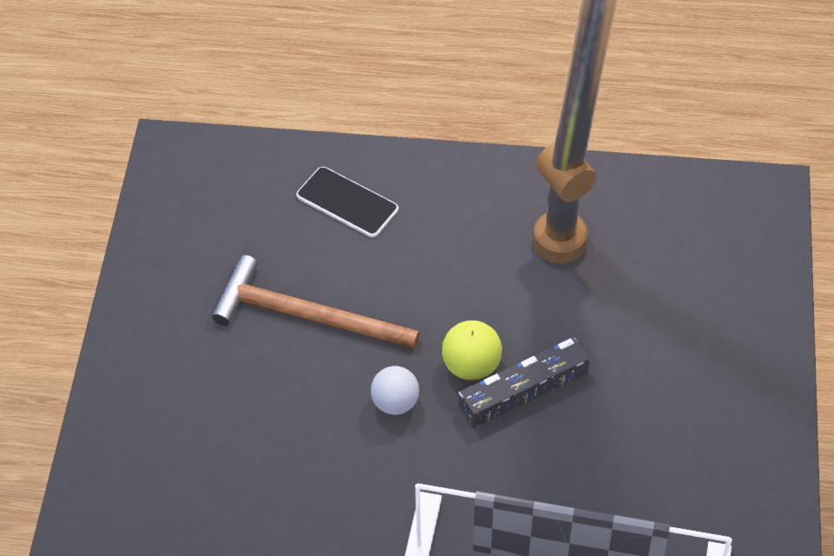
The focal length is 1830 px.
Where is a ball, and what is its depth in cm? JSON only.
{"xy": [394, 390], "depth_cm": 249.3}
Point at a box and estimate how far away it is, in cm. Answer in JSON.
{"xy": [523, 382], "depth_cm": 252.7}
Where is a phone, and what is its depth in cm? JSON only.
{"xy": [347, 201], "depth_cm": 275.5}
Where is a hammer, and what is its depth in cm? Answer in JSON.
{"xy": [301, 308], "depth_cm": 262.2}
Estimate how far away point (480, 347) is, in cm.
252.0
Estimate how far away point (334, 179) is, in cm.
278.1
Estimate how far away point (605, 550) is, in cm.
229.9
